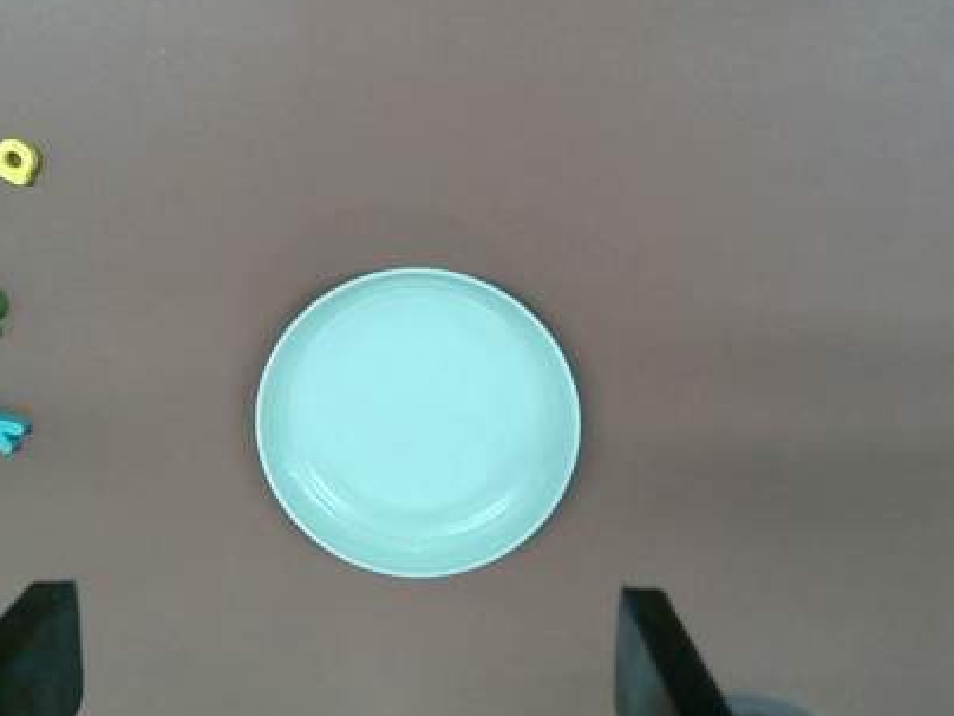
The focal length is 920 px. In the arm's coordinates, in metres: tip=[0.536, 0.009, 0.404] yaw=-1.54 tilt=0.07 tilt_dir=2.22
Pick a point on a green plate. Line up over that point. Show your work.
Green plate: at (416, 421)
Spot straight below the gripper: (426, 275)
Error right in the image ≈ -0.008 m
Error up in the image ≈ -0.097 m
Image right, in the arm's axes = (cos(yaw), sin(yaw)) = (cos(-1.54), sin(-1.54)) = (0.031, -1.000)
Image up, in the arm's axes = (-sin(yaw), cos(yaw)) = (1.000, 0.031)
Move = error right × image right + error up × image up = -0.008 × (0.031, -1.000) + (-0.097) × (1.000, 0.031) = (-0.097, 0.005) m
Target = tip + move = (0.536, 0.009) + (-0.097, 0.005) = (0.439, 0.014) m
Length of the move = √((-0.097)² + 0.005²) = 0.097 m
Lined up before the move (within 0.02 m)? 0.097 ≥ 0.02, so no
